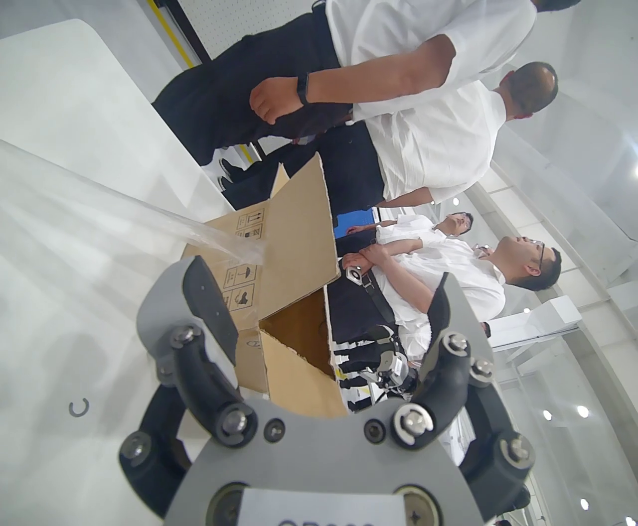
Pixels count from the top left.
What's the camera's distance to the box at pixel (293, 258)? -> 0.272 metres
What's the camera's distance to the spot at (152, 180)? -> 0.380 metres
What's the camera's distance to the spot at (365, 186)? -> 0.910 metres
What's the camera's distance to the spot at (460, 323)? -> 0.091 metres
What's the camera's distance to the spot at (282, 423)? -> 0.060 metres
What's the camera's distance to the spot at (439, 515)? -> 0.045 metres
